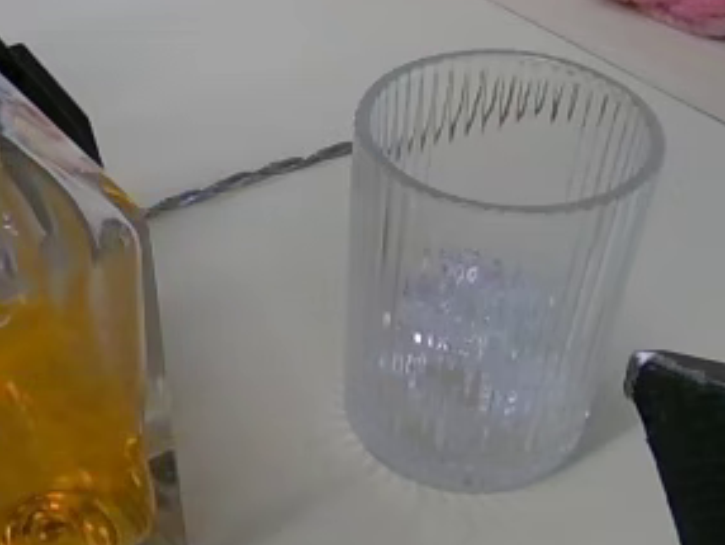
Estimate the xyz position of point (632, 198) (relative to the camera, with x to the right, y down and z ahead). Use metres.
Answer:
(0.054, -0.015, 0.215)

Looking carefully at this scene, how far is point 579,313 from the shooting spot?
236mm

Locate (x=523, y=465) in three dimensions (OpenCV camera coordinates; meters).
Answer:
(0.041, 0.050, 0.265)

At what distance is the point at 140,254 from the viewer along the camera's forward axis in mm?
179

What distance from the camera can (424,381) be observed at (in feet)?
0.826

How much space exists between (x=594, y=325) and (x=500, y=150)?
0.180 feet

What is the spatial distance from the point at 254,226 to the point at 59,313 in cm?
17.1

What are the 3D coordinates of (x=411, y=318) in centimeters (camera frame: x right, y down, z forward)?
(1.1, 1.1, 24.3)

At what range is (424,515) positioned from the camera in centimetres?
25.9

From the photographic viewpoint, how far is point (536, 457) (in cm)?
26.6

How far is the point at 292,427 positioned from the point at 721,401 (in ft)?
0.648

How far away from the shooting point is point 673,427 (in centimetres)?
10.1

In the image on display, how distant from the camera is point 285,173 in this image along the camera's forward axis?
368mm

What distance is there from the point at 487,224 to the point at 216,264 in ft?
0.442

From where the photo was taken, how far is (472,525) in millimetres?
258

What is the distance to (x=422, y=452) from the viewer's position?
265 millimetres
